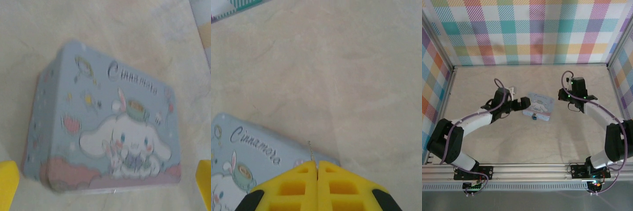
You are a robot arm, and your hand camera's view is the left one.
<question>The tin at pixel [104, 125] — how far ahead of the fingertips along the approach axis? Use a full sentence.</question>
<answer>The forward offset of the tin at pixel [104, 125] from the gripper's fingertips along the gripper's axis is 7 cm.</answer>
